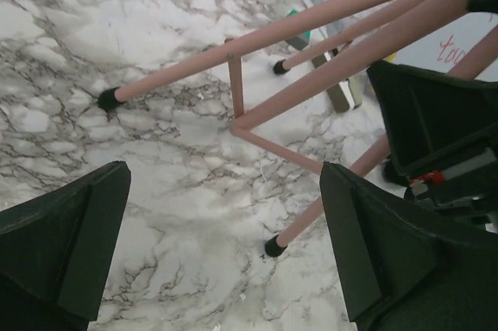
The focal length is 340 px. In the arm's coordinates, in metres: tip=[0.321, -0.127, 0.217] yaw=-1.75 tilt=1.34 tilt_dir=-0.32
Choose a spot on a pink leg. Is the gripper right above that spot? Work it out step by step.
Pink leg: at (446, 7)
Spot straight below the gripper: (114, 227)
Offset right in the picture ≈ 0.097 m
Offset up in the picture ≈ 0.089 m
Picture right, in the arm's axes = (cos(yaw), sin(yaw)) = (cos(-1.75), sin(-1.75)) = (-0.178, -0.984)
Picture up, in the arm's axes = (-sin(yaw), cos(yaw)) = (0.984, -0.178)
Move = offset right × picture right + offset up × picture up = 0.097 × (-0.178, -0.984) + 0.089 × (0.984, -0.178) = (0.070, -0.111) m
New position = tip + move = (0.321, -0.127) + (0.070, -0.111) = (0.391, -0.238) m
Length of the move = √(0.070² + (-0.111)²) = 0.131 m
Lined up (within 0.02 m)? 0.131 ≥ 0.02, so no
